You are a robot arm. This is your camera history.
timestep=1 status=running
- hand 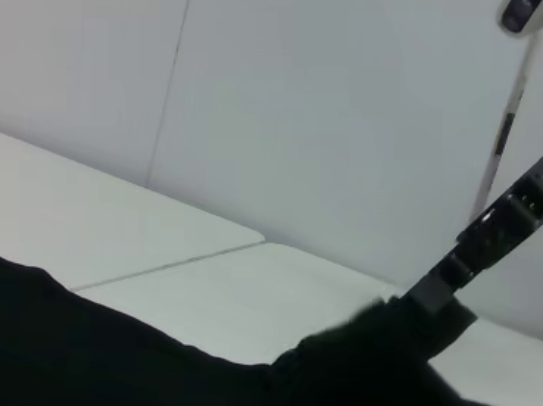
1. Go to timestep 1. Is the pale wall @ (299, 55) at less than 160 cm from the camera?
Yes
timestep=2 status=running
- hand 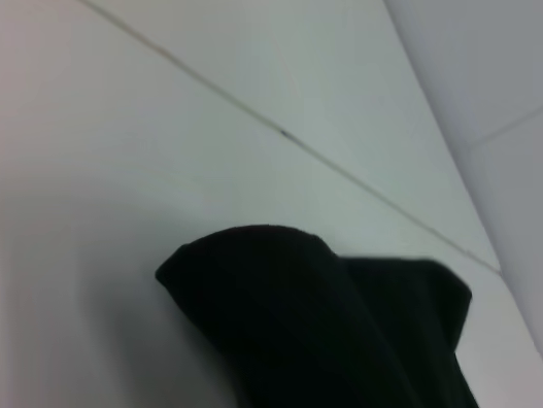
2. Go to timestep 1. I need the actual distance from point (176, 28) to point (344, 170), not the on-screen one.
About 25.7 cm apart.
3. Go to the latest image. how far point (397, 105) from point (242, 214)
Close to 45.7 cm.
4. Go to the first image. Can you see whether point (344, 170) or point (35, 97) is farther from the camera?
Point (35, 97) is the farther one.
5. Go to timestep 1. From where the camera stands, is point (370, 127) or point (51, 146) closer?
Looks like point (370, 127).
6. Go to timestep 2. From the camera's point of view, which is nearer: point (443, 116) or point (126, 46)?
Point (126, 46).
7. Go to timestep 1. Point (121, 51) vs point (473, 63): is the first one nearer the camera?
No
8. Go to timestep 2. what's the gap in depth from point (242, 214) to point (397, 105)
41.1 cm, approximately.
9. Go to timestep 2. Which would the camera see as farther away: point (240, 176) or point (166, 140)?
Point (240, 176) is farther.
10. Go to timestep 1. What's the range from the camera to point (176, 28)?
102.9 cm or so.
